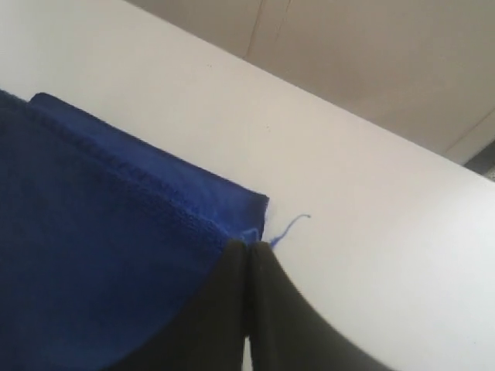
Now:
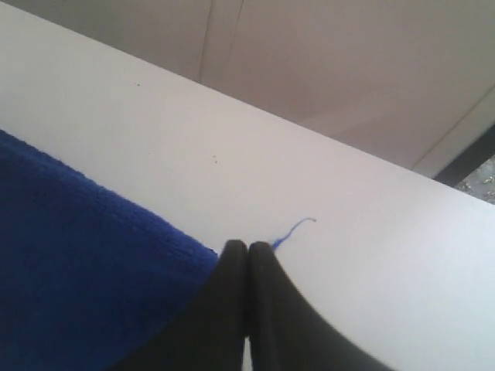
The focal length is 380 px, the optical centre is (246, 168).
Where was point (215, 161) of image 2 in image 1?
[267, 136]
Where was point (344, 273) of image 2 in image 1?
[363, 226]
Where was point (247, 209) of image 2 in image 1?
[291, 173]
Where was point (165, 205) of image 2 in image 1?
[230, 165]
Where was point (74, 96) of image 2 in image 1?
[162, 79]
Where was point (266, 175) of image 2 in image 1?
[306, 149]
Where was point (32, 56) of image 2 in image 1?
[129, 46]
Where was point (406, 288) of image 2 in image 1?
[411, 242]
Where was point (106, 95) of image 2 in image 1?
[185, 79]
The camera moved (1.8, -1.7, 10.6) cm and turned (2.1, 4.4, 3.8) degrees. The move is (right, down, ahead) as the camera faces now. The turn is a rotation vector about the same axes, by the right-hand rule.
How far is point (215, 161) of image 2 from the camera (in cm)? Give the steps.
In image 1: (267, 136)
Lens distortion: small
Without the rotation = (267, 136) rotated by (-2.1, -4.4, -3.8) degrees = (236, 150)
Shift in x = 236 − 215 = 21 px
Pixels from centre = 236 − 246 = -10 px
Depth = (focal length × move right − pixels from centre × move ahead) / shift = (380 × 1.8 − (-10) × 10.6) / 21 = (684 − (-106)) / 21 = 790 / 21 = 37.6 cm
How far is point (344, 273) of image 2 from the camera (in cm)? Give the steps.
In image 1: (363, 226)
Lens distortion: small
Without the rotation = (363, 226) rotated by (-2.1, -4.4, -3.8) degrees = (336, 232)
Shift in y = 232 − 273 = -41 px
Pixels from centre = 232 − 168 = 64 px
Depth = (focal length × move down − pixels from centre × move ahead) / shift = (380 × (-1.7) − 64 × 10.6) / (-41) = (-646 − 678.4) / (-41) = -1324.4 / (-41) = 32.3 cm
